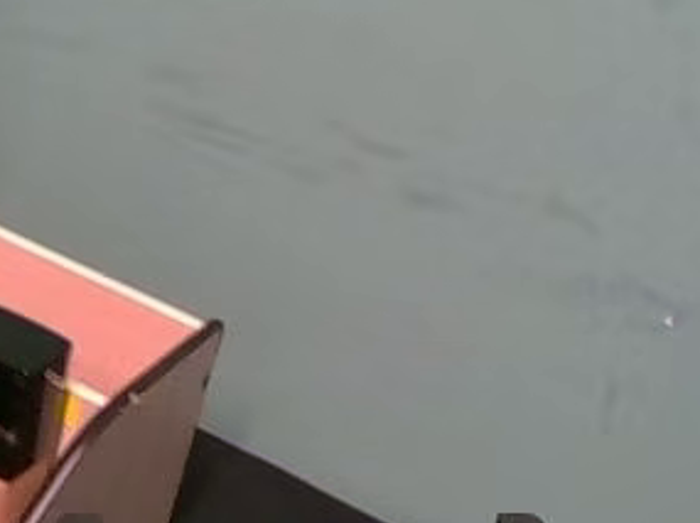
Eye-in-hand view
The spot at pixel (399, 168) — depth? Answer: ~46.8cm
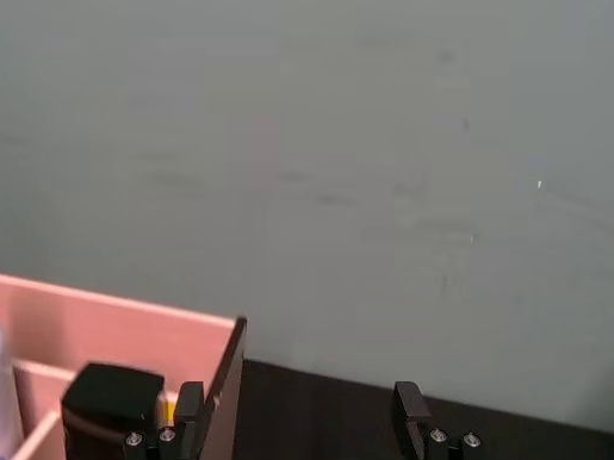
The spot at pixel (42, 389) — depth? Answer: ~22.2cm
